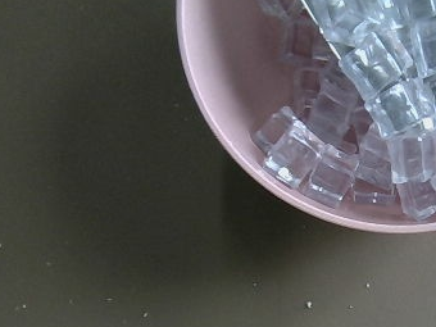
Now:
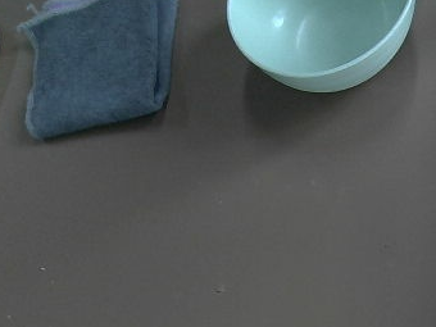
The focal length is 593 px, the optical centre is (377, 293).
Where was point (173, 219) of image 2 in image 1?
out of view
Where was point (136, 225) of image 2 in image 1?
out of view
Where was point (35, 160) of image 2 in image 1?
out of view
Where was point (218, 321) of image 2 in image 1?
out of view
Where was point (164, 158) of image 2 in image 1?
out of view
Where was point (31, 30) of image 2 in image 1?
out of view
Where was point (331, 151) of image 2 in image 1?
out of view
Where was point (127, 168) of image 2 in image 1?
out of view
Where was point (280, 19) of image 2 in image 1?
out of view
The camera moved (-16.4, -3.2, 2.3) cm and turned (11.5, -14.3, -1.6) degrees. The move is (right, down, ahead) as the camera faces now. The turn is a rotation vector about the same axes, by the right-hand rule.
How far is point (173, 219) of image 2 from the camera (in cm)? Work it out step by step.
In image 1: out of view, so can't triangulate
Estimated depth ≈ 45.2 cm
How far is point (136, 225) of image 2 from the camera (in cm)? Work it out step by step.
In image 1: out of view, so can't triangulate
Estimated depth ≈ 46.0 cm
